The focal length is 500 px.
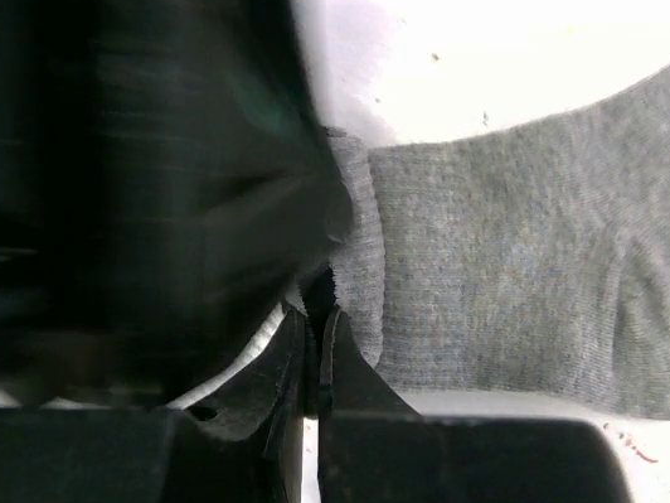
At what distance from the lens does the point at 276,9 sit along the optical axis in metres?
0.079

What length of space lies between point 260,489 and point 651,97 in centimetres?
16.4

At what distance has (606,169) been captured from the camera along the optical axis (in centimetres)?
15.5

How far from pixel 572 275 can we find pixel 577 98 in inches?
2.20

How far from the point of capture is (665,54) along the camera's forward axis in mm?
154

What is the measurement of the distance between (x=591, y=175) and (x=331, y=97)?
87 millimetres

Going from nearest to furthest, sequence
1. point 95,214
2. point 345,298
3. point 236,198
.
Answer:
point 95,214
point 236,198
point 345,298

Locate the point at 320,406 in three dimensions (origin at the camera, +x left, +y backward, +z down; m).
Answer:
(0.002, -0.079, 0.025)

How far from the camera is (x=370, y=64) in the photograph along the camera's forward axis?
0.542ft

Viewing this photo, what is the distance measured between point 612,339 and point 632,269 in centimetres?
2.3

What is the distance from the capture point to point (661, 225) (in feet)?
0.498

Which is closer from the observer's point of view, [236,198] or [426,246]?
[236,198]

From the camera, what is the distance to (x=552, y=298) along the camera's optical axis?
0.153 metres

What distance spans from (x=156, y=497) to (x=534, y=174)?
0.497 ft

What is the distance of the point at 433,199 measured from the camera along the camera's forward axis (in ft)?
0.528

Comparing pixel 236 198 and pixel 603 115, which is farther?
pixel 603 115

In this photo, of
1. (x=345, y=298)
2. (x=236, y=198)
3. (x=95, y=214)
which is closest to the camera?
(x=95, y=214)

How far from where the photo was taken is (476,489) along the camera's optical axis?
3.0cm

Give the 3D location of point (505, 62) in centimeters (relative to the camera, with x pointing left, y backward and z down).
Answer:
(-5.5, -16.0, -6.1)

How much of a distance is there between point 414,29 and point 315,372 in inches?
4.75

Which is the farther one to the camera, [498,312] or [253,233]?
[498,312]

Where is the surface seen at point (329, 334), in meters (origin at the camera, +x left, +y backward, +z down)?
(0.001, -0.119, 0.020)

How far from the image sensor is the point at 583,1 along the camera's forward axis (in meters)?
0.158
